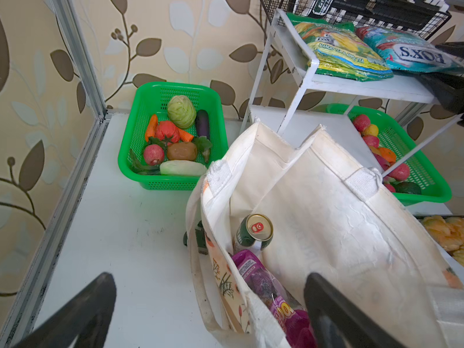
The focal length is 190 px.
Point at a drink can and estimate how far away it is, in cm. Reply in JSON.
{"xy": [255, 232], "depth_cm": 36.9}
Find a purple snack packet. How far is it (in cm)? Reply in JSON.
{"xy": [285, 308], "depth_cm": 26.1}
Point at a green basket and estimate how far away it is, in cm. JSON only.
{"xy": [154, 94], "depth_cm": 64.4}
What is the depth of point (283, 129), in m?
0.329
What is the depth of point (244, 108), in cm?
74.2
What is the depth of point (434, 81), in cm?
30.3
